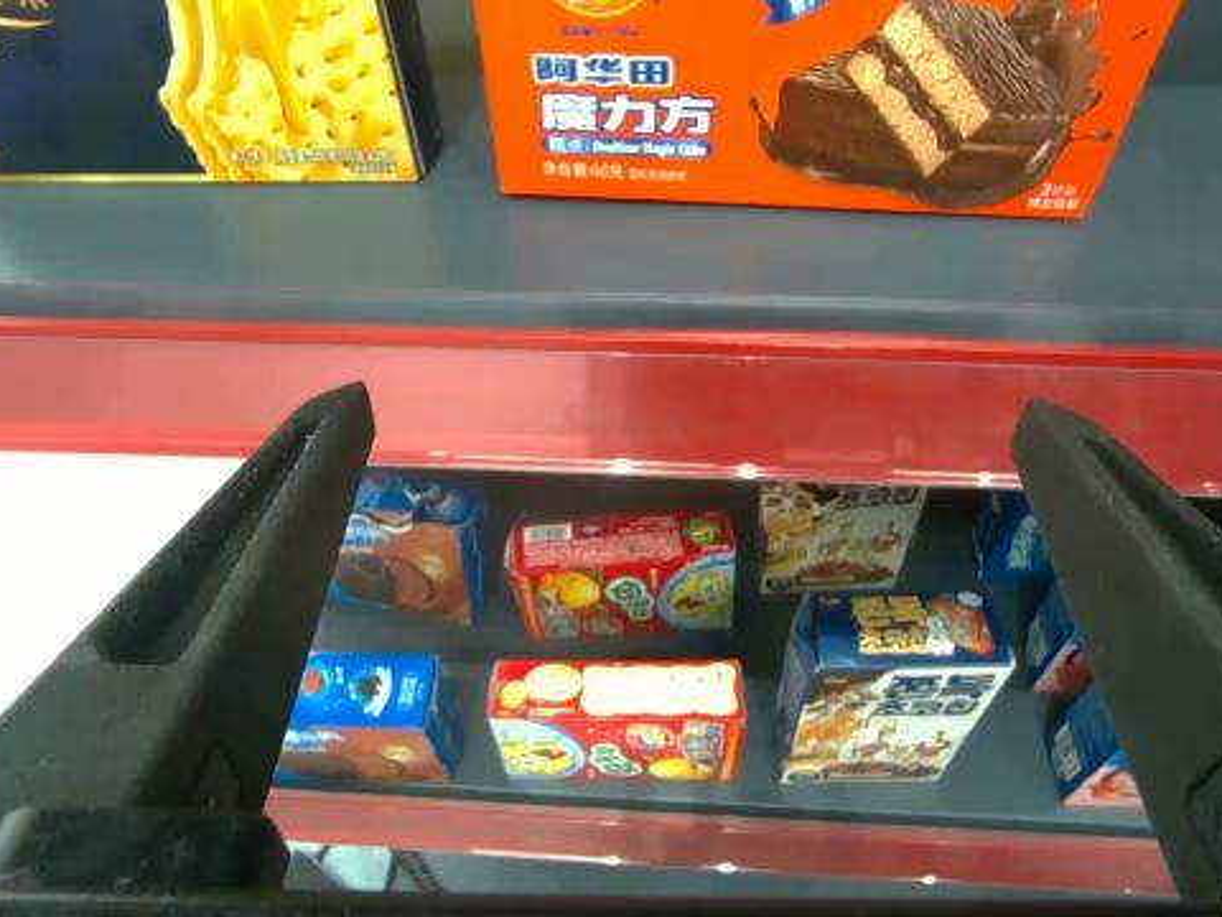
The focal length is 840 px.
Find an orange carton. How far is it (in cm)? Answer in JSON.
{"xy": [917, 105], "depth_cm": 22.0}
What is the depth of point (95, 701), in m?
0.074
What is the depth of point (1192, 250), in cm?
23.4
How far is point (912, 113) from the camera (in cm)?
22.1
